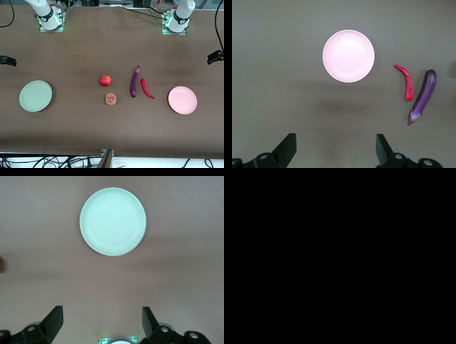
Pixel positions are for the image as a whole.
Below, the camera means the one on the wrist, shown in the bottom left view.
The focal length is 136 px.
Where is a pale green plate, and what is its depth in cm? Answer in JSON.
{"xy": [113, 221], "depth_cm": 47.9}
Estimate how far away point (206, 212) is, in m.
0.481
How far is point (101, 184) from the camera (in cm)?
44.3
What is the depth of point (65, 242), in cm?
50.1
